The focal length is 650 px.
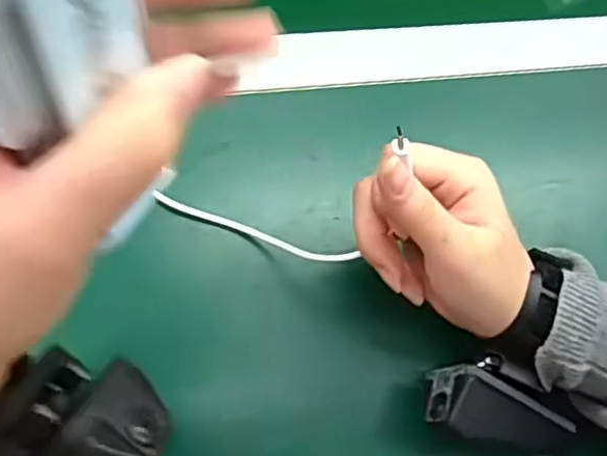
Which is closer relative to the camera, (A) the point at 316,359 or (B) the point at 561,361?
(B) the point at 561,361

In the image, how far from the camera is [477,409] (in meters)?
0.299

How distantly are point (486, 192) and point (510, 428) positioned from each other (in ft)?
0.359

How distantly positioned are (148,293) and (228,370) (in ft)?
0.190

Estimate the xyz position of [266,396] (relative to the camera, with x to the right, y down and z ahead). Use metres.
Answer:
(-0.018, 0.084, 0.355)

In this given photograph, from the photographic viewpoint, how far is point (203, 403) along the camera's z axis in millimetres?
353

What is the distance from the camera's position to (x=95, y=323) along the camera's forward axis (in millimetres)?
343

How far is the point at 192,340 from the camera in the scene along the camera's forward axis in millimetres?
356

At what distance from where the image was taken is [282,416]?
352mm

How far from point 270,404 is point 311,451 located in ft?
0.099

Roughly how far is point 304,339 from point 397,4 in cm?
69.2

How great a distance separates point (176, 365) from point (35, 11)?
0.261 metres

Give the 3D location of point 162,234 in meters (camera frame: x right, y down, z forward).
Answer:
(-0.075, 0.001, 0.356)

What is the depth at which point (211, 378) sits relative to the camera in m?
0.355

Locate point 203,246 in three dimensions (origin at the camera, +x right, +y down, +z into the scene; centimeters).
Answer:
(-5.3, 0.7, 36.0)

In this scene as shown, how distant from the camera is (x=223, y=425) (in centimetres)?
35.2

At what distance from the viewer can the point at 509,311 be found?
289 millimetres

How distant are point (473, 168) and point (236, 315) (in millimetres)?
152

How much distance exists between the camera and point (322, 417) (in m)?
0.350
